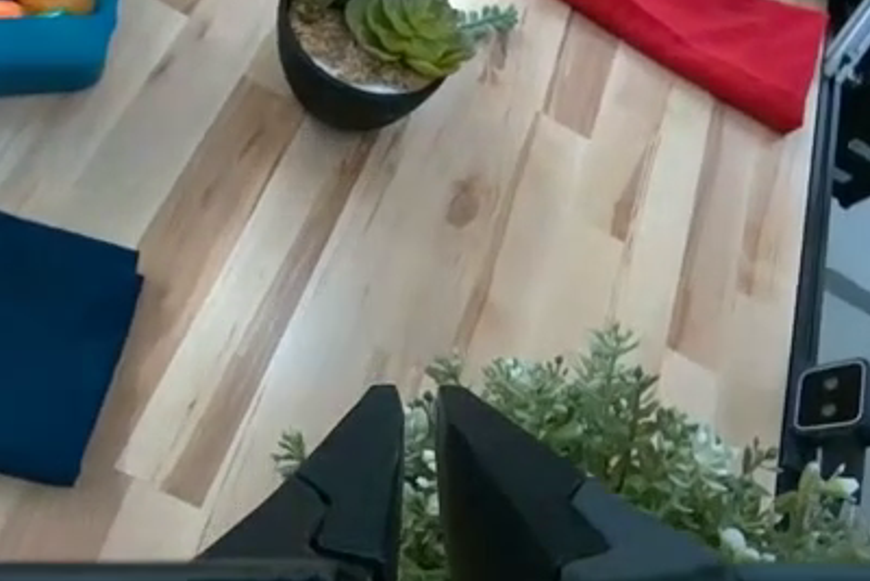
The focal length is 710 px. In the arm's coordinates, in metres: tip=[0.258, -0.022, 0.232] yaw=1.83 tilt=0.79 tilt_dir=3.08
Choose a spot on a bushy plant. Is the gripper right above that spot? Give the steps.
Bushy plant: at (581, 399)
Going straight down, the gripper lands at: (228, 533)
Gap right in the image ≈ 0.087 m
Gap up in the image ≈ 0.031 m
Image right, in the arm's axes = (cos(yaw), sin(yaw)) = (cos(1.83), sin(1.83)) = (-0.256, 0.967)
Image up, in the arm's axes = (-sin(yaw), cos(yaw)) = (-0.967, -0.256)
Move = gap right * image right + gap up * image up = 0.087 * (-0.256, 0.967) + 0.031 * (-0.967, -0.256) = (-0.052, 0.076) m
Goal = tip + move = (0.258, -0.022) + (-0.052, 0.076) = (0.206, 0.054) m
Distance to move = sqrt((-0.052)^2 + 0.076^2) = 0.092 m
Lined up (within 0.02 m)? 0.092 >= 0.02, so no
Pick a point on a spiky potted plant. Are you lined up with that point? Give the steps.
Spiky potted plant: at (377, 35)
Going straight down, the gripper lands at: (228, 533)
Gap right in the image ≈ 0.050 m
Gap up in the image ≈ 0.243 m
Image right, in the arm's axes = (cos(yaw), sin(yaw)) = (cos(1.83), sin(1.83)) = (-0.256, 0.967)
Image up, in the arm's axes = (-sin(yaw), cos(yaw)) = (-0.967, -0.256)
Move = gap right * image right + gap up * image up = 0.050 * (-0.256, 0.967) + 0.243 * (-0.967, -0.256) = (-0.248, -0.014) m
Goal = tip + move = (0.258, -0.022) + (-0.248, -0.014) = (0.010, -0.036) m
Distance to move = sqrt((-0.248)^2 + (-0.014)^2) = 0.248 m
Lined up (within 0.02 m)? 0.248 >= 0.02, so no
